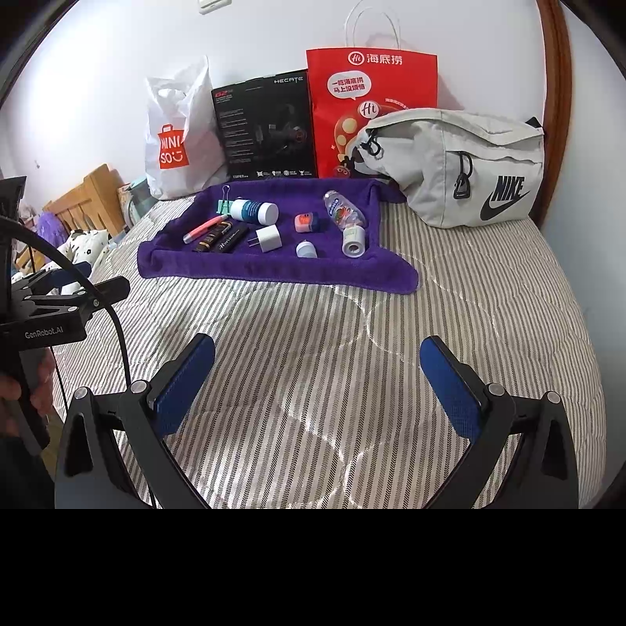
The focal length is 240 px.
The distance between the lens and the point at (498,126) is 10.9 inches.
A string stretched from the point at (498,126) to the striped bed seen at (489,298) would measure 12.0 inches.
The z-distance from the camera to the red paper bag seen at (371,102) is 13.0 inches.
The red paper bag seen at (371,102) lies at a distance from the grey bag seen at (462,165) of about 7.4 inches.
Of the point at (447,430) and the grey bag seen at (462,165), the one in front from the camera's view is the point at (447,430).
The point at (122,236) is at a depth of 27.4 inches.
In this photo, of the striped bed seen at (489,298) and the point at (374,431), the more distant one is the striped bed seen at (489,298).
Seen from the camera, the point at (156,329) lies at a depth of 9.8 inches.
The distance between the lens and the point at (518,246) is 11.6 inches.
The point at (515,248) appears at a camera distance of 11.5 inches.
